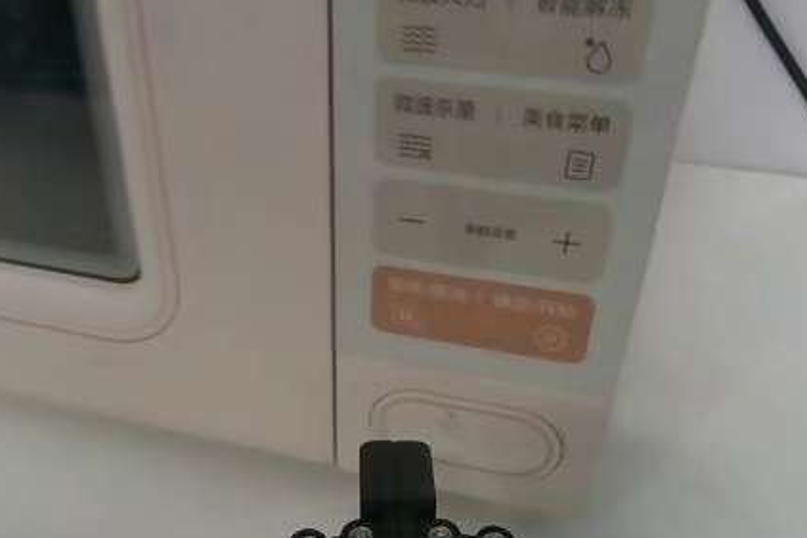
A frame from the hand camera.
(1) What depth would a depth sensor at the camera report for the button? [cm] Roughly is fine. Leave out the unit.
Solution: 23
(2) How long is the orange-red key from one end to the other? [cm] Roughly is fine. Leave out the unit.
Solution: 6
